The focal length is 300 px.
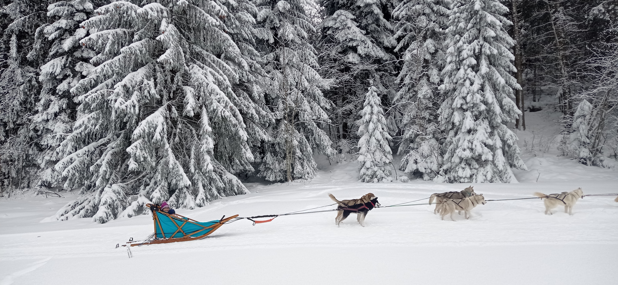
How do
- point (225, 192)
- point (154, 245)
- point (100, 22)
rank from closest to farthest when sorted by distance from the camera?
point (154, 245)
point (100, 22)
point (225, 192)

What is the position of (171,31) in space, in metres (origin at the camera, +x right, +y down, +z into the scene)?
(-4.51, -3.64, 9.96)

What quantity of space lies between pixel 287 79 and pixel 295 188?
5.54 meters

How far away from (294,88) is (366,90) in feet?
21.4

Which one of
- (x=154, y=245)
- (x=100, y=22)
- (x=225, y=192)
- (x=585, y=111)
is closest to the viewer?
(x=154, y=245)

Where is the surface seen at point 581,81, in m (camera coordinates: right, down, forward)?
(16.70, -3.77, 18.61)

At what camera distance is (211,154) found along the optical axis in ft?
37.6

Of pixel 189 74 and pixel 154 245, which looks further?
pixel 189 74

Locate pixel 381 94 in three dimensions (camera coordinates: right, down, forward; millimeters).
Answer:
(4491, -3002, 18938)

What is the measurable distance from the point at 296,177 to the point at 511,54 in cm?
1137

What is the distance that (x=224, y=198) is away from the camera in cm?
1172

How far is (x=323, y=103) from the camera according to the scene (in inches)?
635

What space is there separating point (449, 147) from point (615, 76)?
8.25m

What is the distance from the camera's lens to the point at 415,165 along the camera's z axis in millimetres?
15219

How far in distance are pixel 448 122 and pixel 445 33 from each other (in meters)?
4.62

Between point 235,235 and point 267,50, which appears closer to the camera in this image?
point 235,235

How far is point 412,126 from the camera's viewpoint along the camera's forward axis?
1582 cm

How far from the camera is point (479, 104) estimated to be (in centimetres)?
1358

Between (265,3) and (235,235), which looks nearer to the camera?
(235,235)

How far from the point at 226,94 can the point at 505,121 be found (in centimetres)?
1301

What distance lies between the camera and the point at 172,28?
10047 mm

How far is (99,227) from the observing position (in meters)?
8.77

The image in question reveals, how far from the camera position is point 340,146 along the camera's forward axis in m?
19.2
